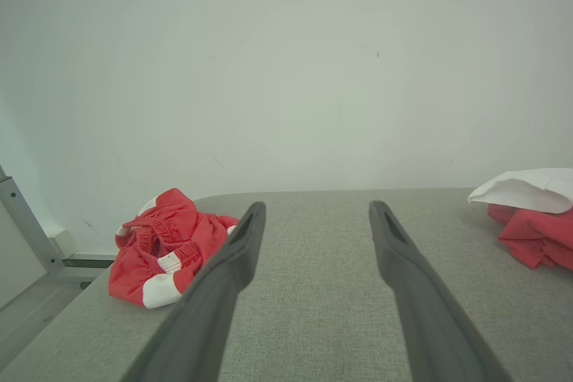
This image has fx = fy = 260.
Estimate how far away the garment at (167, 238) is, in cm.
33.6
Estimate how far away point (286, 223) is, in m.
0.392
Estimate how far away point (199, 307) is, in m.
0.066
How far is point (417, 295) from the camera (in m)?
0.067
